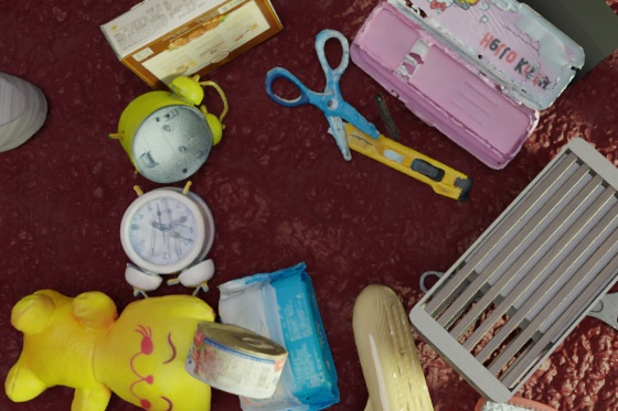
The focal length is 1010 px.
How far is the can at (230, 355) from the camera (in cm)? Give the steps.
Endpoints: (190, 347), (280, 377)
Real size ≈ 8.6 cm
Apparent size = √((280 - 190)² + (377 - 347)²) = 95 px
Distance = focal length · real size / apparent size = 1010 · 8.6 / 95 = 91.4 cm
